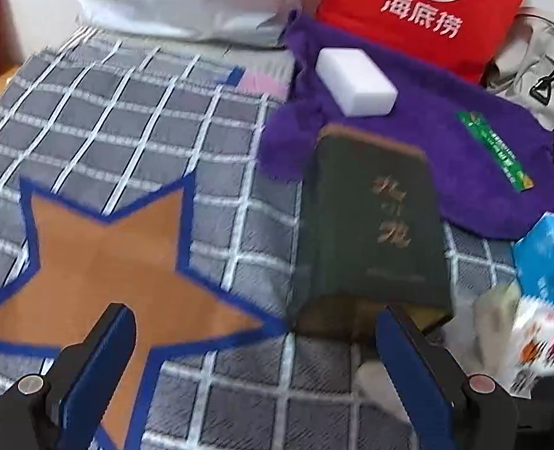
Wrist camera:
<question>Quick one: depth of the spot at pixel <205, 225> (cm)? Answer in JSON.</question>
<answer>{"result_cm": 23}</answer>
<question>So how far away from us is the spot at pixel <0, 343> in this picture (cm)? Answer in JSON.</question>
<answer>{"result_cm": 15}</answer>
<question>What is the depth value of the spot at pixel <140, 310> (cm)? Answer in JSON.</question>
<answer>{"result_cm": 19}</answer>
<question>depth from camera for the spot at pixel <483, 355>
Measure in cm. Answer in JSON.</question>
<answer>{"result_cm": 17}</answer>
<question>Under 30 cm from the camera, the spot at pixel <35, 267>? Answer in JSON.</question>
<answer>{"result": true}</answer>
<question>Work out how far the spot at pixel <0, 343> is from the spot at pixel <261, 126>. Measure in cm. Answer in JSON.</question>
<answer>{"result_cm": 25}</answer>
